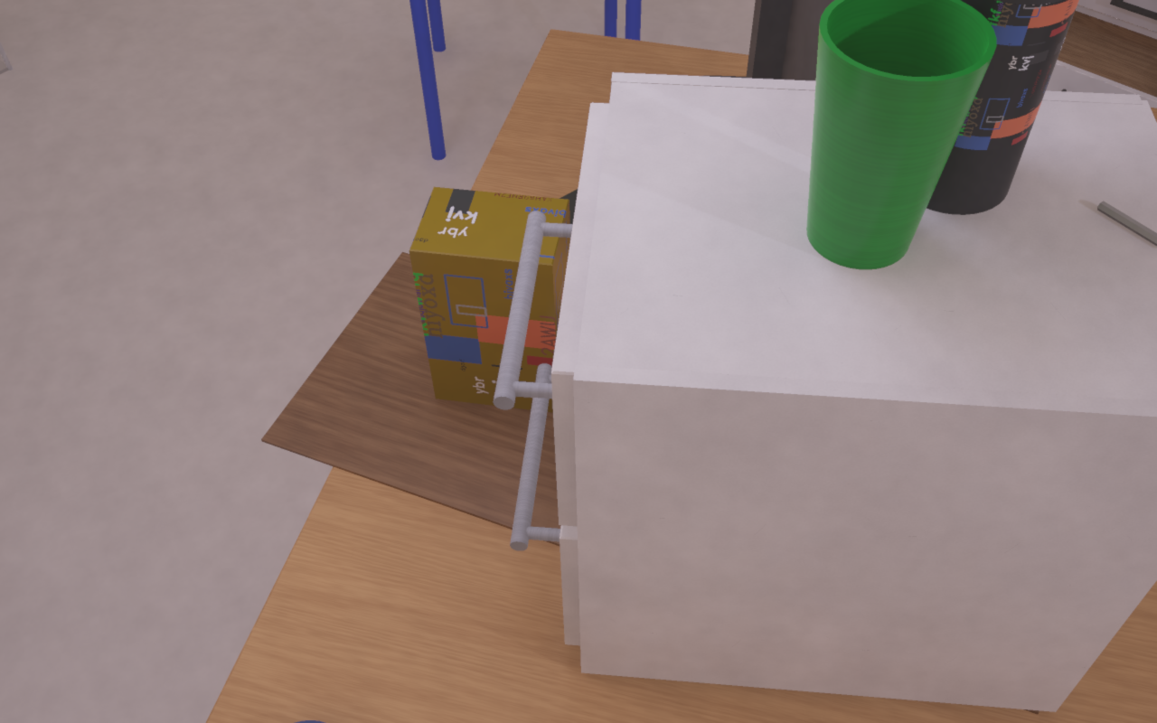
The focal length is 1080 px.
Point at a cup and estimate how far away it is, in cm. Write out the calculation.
Position in the image: (888, 119)
Opposite edges: (812, 128), (957, 138)
Span in pixels = √((957 − 812)² + (138 − 128)²) = 145 px
Real span ≈ 6.0 cm
Distance from the camera = focal length × real span ÷ span in pixels = 1080 × 6.0 ÷ 145 = 44.7 cm
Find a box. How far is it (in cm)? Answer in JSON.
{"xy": [480, 288], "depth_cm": 73.3}
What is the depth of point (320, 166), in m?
2.126
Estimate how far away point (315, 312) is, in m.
1.864
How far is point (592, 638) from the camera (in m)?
0.648
